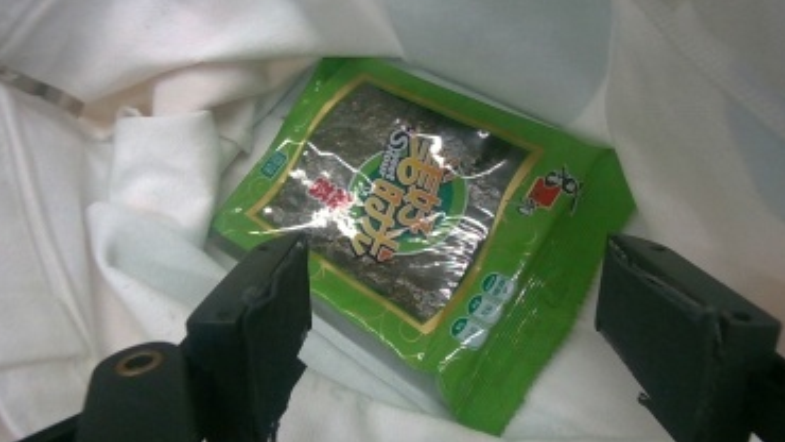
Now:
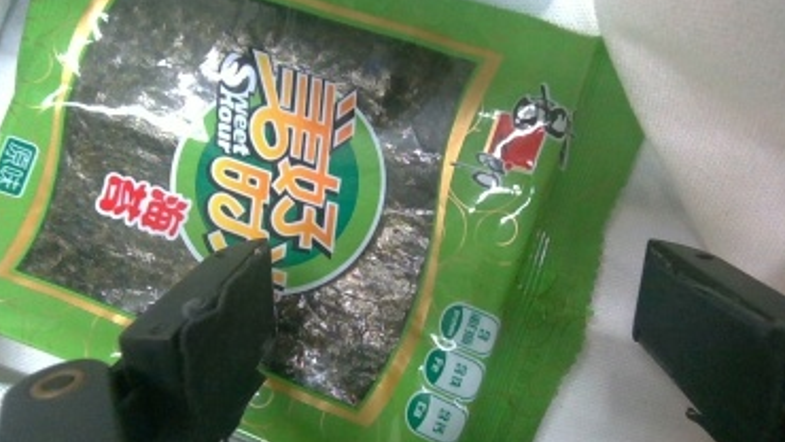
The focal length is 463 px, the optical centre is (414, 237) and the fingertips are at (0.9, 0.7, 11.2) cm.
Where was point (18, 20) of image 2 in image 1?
[285, 102]
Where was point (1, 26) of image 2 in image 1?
[276, 103]
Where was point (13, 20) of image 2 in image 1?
[285, 101]
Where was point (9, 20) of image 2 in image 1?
[282, 100]
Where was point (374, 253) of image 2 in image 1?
[452, 240]
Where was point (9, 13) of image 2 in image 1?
[284, 97]
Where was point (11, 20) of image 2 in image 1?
[284, 100]
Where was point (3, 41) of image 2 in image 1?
[275, 110]
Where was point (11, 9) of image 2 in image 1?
[285, 95]
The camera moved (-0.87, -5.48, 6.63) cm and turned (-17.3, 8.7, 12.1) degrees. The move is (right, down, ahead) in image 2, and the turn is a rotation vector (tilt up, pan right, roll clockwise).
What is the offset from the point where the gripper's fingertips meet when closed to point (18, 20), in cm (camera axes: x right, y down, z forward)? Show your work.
Match in image 1: (285, 102)
Lens distortion: small
With the camera's turn undone = (285, 102) rotated by (17.3, -8.7, -12.1) degrees = (131, -37)
Disparity in x = 131 - 18 = 113 px
Pixels from centre = 131 - 414 = -283 px
Depth = (focal length * move right - pixels from centre * move ahead) / disparity = (463 * (-0.87) - (-283) * 6.63) / 113 = (-402.81 - (-1876.29)) / 113 = 1473.48 / 113 = 13.0 cm
Right of the camera = (x - centre x) * depth / focal length = (18 - 414) * 13.0 / 463 = -11.1 cm
Down from the camera = (y - centre y) * depth / focal length = (20 - 237) * 13.0 / 463 = -6.1 cm
Offset = (right, down, depth) - fingertips = (-11.1, -6.1, 13.0) - (0.9, 0.7, 11.2) = (-12.0, -6.8, 1.8) cm
Would the fingertips close on that exact spot? no
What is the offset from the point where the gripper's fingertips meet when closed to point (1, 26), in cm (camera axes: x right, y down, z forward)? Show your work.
Match in image 1: (276, 103)
Lens distortion: small
With the camera's turn undone = (276, 103) rotated by (17.3, -8.7, -12.1) degrees = (120, -34)
Disparity in x = 120 - 1 = 119 px
Pixels from centre = 120 - 414 = -294 px
Depth = (focal length * move right - pixels from centre * move ahead) / disparity = (463 * (-0.87) - (-294) * 6.63) / 119 = (-402.81 - (-1949.22)) / 119 = 1546.41 / 119 = 13.0 cm
Right of the camera = (x - centre x) * depth / focal length = (1 - 414) * 13.0 / 463 = -11.6 cm
Down from the camera = (y - centre y) * depth / focal length = (26 - 237) * 13.0 / 463 = -5.9 cm
Offset = (right, down, depth) - fingertips = (-11.6, -5.9, 13.0) - (0.9, 0.7, 11.2) = (-12.5, -6.6, 1.8) cm
Would the fingertips close on that exact spot? no
